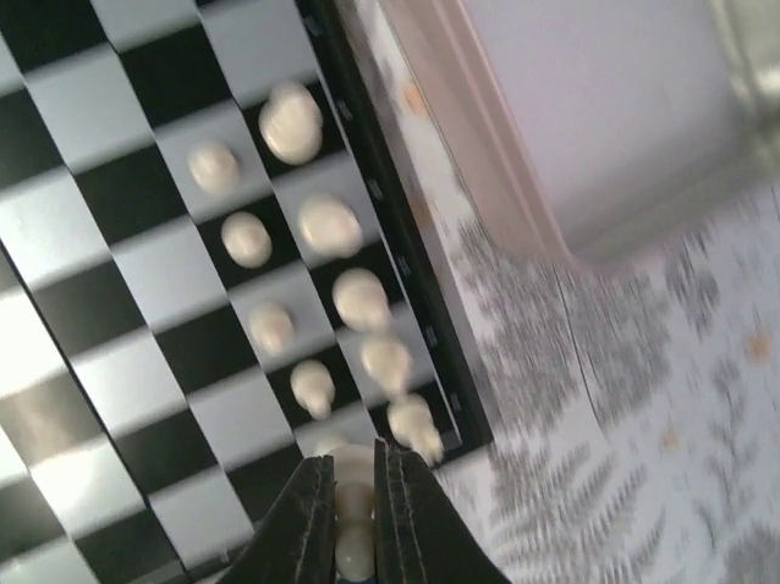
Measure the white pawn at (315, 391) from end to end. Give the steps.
Real span ≈ 2.5 cm
Opposite edges: (301, 362), (327, 416)
Apparent span = √((327 - 301)² + (416 - 362)²) = 60 px
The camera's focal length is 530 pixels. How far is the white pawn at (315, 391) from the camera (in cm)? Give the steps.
Depth = focal length × real span / apparent span = 530 × 2.5 / 60 = 22.1 cm
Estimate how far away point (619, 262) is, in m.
0.18
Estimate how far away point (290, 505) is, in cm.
7.3
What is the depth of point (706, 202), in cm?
19.5
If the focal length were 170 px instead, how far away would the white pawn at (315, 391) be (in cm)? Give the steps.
Depth = focal length × real span / apparent span = 170 × 2.5 / 60 = 7.1 cm
